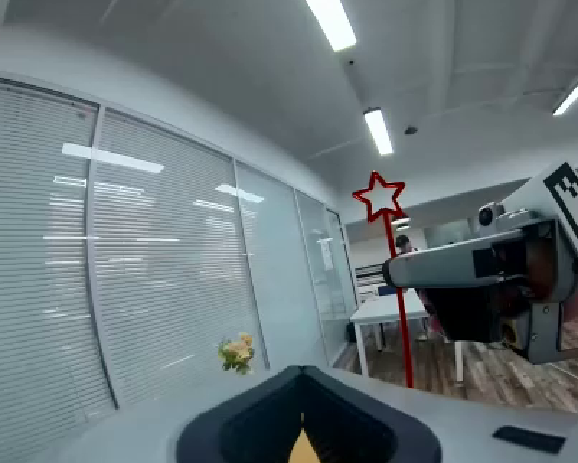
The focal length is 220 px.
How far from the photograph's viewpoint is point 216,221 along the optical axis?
4.898 ft

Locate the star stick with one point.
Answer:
[382,195]

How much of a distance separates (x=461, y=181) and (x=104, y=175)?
4522 mm

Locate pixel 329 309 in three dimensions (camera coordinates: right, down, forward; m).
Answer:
(0.522, 1.004, 2.656)

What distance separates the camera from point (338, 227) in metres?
3.978

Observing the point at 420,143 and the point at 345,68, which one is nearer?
the point at 345,68

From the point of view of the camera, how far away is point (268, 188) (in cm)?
218.7

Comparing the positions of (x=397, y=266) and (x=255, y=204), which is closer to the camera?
(x=397, y=266)

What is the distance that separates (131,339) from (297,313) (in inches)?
58.15

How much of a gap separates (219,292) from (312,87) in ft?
8.163

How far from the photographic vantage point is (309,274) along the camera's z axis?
242.5cm

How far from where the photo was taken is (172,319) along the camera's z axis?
1005 millimetres

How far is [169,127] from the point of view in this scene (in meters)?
1.275

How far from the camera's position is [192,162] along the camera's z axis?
1.436 metres

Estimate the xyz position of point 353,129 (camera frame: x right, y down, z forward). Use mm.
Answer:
(997, -1631, 3241)

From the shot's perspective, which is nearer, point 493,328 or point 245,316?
point 493,328

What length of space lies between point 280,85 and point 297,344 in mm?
2768

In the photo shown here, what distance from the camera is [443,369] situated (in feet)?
4.924
